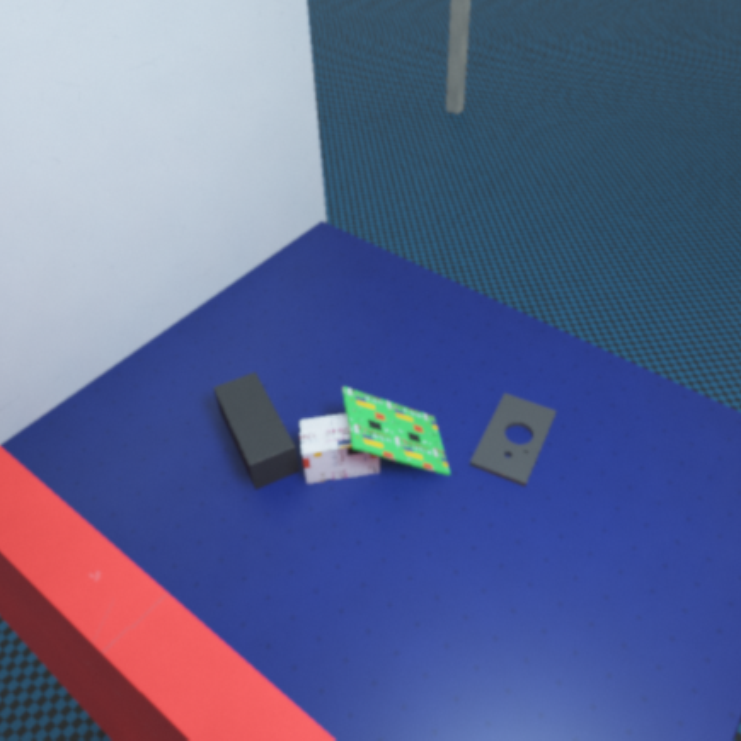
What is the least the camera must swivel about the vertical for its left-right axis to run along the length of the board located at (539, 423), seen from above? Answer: 62°
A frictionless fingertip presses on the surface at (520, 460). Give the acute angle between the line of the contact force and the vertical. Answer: 1°
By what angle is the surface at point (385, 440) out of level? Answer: 36°
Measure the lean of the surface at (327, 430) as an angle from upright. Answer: 90°
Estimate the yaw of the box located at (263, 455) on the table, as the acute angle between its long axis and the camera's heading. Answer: 25°
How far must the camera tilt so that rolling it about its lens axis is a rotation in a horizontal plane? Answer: 43°
